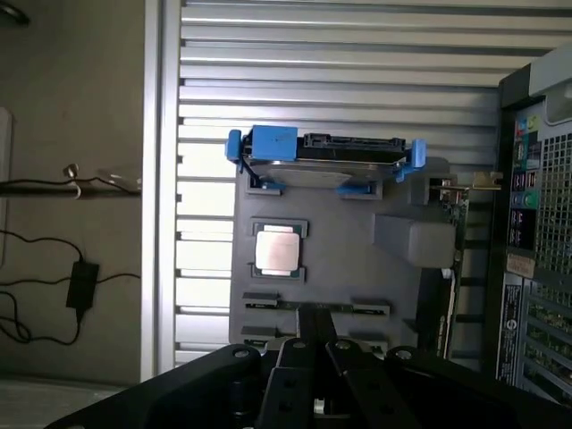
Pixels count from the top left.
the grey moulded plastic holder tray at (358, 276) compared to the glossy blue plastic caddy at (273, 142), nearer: The glossy blue plastic caddy.
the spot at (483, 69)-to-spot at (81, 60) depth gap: 32 in.
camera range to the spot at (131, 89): 45 in.
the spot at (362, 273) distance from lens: 14 in.
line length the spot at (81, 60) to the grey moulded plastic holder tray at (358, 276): 49 in.
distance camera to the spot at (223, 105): 14 in.
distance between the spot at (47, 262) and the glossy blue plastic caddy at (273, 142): 51 in.
